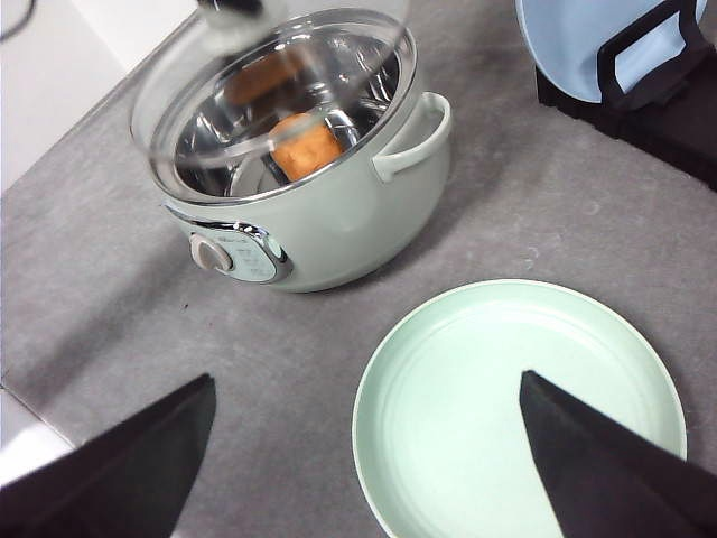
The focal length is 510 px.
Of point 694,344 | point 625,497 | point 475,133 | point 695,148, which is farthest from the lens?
point 475,133

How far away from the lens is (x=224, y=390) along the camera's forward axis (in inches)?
16.92

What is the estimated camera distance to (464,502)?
0.315m

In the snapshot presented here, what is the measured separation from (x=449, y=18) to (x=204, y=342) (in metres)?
0.497

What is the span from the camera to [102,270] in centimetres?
58.0

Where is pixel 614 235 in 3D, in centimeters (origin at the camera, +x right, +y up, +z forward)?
(19.1, 2.4, 39.4)

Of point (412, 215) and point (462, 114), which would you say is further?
point (462, 114)

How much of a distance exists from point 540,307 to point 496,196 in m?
0.129

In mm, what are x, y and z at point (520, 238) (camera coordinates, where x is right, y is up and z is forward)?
(126, 24, 421)

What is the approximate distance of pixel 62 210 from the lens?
0.686 meters

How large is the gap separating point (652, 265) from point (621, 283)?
26 millimetres

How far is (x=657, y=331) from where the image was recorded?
1.126 ft

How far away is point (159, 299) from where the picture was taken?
52.1cm

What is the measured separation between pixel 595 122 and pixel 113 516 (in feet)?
1.584

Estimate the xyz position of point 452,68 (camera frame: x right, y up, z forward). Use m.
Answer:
(0.096, 0.228, 0.585)

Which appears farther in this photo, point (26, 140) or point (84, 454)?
point (26, 140)

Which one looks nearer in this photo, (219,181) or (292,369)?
(292,369)

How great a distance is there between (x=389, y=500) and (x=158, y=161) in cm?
31.8

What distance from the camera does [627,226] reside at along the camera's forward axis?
1.296 ft

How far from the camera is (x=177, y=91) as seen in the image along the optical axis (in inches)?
18.57

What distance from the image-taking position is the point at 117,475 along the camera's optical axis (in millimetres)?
82

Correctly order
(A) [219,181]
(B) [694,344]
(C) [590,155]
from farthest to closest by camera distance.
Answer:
(A) [219,181]
(C) [590,155]
(B) [694,344]

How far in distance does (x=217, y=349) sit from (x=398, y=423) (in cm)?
19.0
